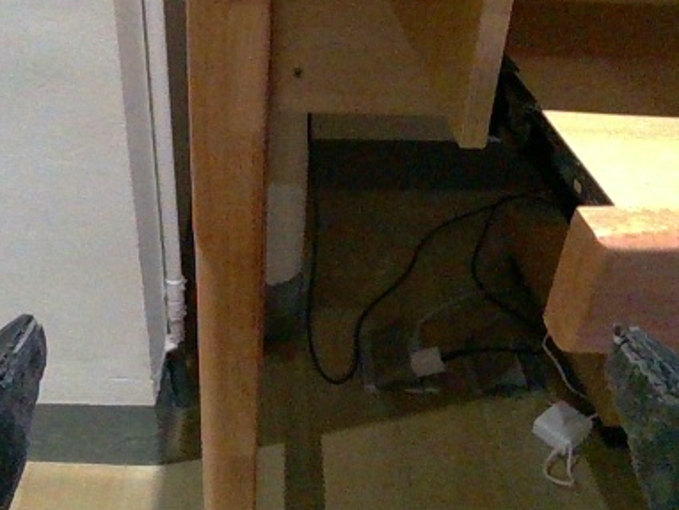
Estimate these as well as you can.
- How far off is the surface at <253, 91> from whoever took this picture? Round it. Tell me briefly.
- The surface at <253, 91> sits about 33 centimeters away.
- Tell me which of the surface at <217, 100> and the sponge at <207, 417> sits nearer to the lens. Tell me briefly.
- This photo doesn't show any sponge.
